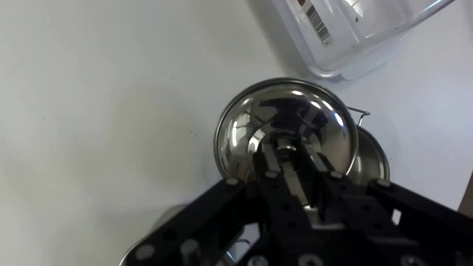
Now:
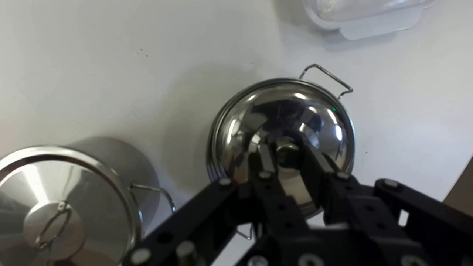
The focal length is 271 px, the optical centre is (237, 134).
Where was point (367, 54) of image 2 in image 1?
[369, 85]
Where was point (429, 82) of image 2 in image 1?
[427, 92]
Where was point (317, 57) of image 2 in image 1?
hidden
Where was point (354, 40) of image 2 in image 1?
[354, 78]
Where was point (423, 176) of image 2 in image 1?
[447, 168]
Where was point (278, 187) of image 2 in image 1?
on the gripper
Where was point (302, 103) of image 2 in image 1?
moved
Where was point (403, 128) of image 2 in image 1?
[417, 134]
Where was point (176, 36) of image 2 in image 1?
[215, 117]
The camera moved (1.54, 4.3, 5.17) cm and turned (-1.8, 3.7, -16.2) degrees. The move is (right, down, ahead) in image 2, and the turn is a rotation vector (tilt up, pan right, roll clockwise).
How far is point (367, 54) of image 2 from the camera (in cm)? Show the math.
In image 1: (369, 85)
Lens distortion: small
With the camera's turn undone = (369, 85) rotated by (1.8, -3.7, 16.2) degrees = (358, 113)
Disparity in y = 113 - 54 = 59 px
Pixels from centre = 113 - 134 = -21 px
Depth = (focal length * move down - pixels from centre * move ahead) / disparity = (271 * 4.3 - (-21) * 5.17) / 59 = (1165.3 - (-108.57)) / 59 = 1273.87 / 59 = 21.6 cm
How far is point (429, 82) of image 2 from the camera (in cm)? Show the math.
In image 1: (427, 92)
Lens distortion: small
With the camera's turn undone = (427, 92) rotated by (1.8, -3.7, 16.2) degrees = (408, 136)
Disparity in y = 136 - 82 = 54 px
Pixels from centre = 136 - 134 = 2 px
Depth = (focal length * move down - pixels from centre * move ahead) / disparity = (271 * 4.3 - 2 * 5.17) / 54 = (1165.3 - 10.34) / 54 = 1154.96 / 54 = 21.4 cm
